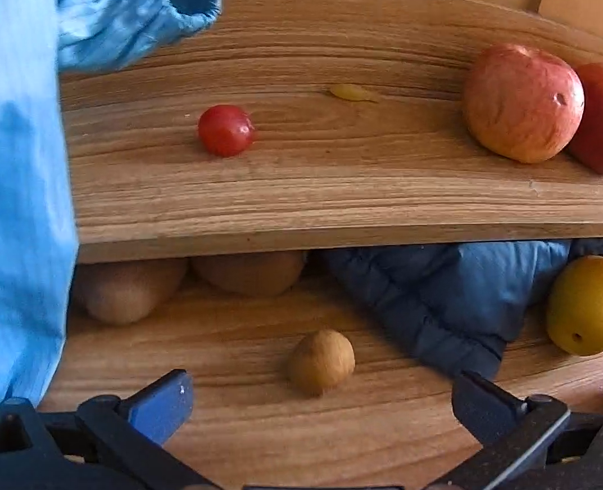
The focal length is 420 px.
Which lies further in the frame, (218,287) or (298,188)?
(218,287)

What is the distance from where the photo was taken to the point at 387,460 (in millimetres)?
157

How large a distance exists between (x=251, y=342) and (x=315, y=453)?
0.199ft

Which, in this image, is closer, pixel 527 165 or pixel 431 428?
pixel 431 428

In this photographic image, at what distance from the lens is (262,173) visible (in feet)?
0.574

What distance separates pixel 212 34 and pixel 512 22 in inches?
6.71

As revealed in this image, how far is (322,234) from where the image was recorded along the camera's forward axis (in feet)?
0.527

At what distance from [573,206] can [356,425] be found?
0.502 feet

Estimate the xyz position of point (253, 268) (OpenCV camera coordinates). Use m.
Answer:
(-0.022, 0.011, 0.191)

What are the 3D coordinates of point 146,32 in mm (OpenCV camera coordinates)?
(-62, -84, 142)

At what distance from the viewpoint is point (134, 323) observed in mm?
193

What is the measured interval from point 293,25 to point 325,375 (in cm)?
17.1

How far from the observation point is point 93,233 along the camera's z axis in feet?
0.492

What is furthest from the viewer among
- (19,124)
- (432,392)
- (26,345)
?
(432,392)

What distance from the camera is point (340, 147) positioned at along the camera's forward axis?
0.624 feet

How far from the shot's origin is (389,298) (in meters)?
0.188

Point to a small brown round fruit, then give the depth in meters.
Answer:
(321, 362), 0.170 meters

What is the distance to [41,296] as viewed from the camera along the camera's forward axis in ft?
0.468
